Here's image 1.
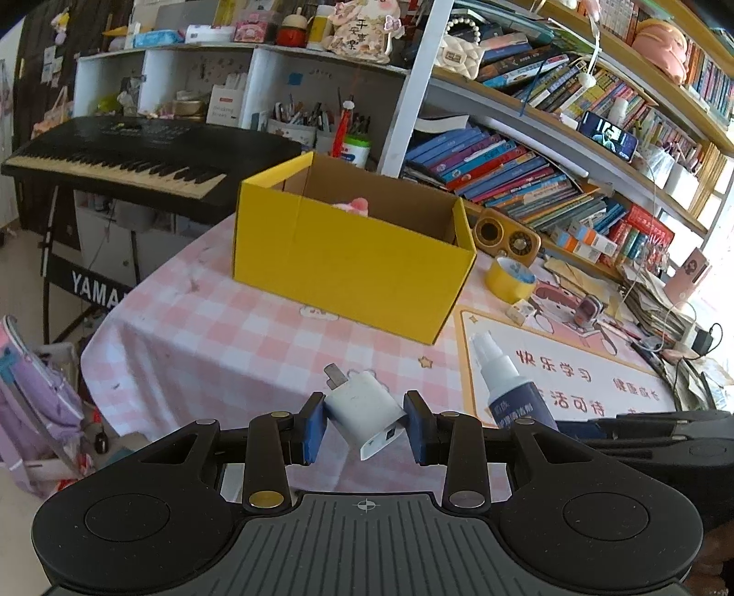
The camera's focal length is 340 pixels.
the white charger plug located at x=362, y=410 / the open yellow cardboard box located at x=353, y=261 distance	8.4 in
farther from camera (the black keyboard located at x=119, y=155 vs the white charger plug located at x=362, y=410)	the black keyboard
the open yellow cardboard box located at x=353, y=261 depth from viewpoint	12.9 in
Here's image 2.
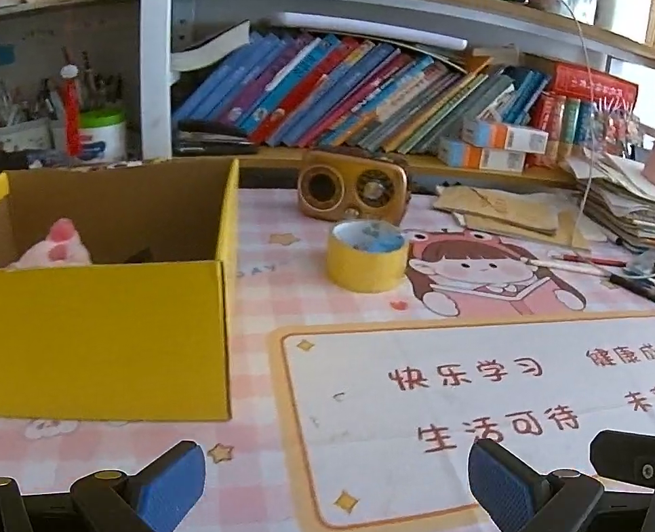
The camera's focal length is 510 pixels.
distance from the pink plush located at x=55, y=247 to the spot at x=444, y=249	16.8 in
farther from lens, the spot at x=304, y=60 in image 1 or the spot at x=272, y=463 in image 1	the spot at x=304, y=60 in image 1
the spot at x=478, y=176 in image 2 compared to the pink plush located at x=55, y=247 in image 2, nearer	the pink plush located at x=55, y=247 in image 2
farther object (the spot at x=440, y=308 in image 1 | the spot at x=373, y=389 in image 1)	the spot at x=440, y=308 in image 1
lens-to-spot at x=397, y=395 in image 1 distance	12.0 in
